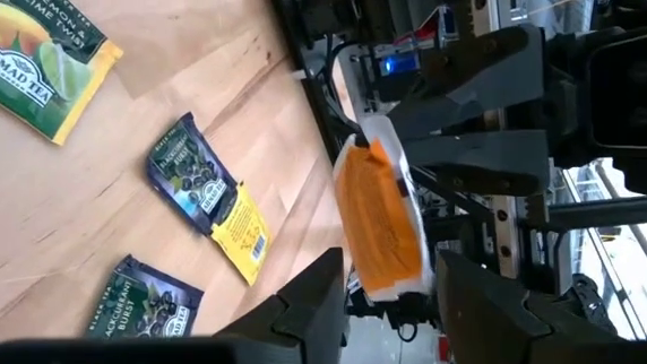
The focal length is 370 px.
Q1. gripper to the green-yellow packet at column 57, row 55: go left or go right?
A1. Looks like left.

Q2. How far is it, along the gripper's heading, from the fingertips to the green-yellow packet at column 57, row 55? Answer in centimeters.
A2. About 11.1cm, forward only.

